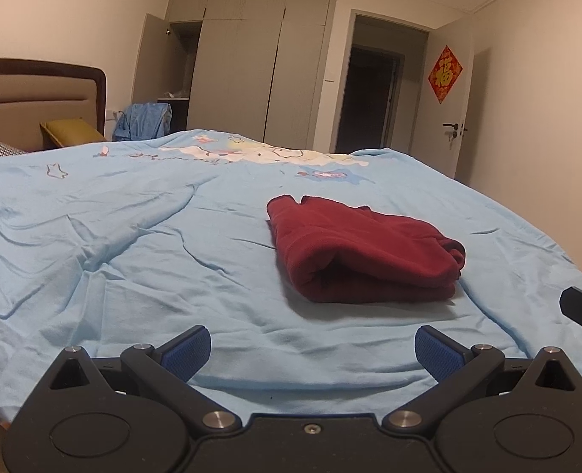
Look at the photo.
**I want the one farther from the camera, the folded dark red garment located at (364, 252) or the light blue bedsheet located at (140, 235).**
The farther one is the light blue bedsheet.

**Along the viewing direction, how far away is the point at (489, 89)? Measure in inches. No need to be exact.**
Depth: 84in.

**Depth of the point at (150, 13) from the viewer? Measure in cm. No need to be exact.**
The camera is 231cm from the point at (150, 13).

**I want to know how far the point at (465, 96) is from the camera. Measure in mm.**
Depth: 2018mm.

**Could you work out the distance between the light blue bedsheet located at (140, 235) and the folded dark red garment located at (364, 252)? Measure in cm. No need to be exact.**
Just about 27cm.

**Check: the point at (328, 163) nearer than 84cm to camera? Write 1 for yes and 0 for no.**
0

